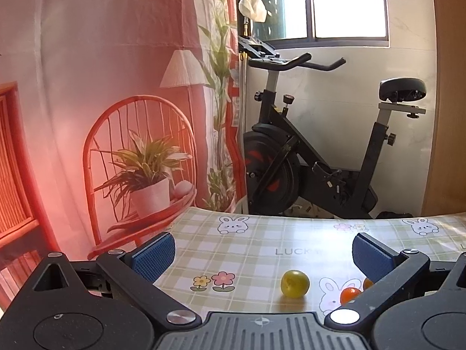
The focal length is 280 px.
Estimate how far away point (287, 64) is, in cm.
100.9
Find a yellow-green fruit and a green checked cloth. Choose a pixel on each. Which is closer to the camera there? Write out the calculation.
Yellow-green fruit: pixel (295, 283), depth ≈ 39.3 cm
Green checked cloth: pixel (253, 245), depth ≈ 55.5 cm
Depths: 39.3 < 55.5
Closer to the camera: yellow-green fruit
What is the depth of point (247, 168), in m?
1.511
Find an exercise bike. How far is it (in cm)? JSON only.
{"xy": [306, 156], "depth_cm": 131.4}
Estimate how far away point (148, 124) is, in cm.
71.2
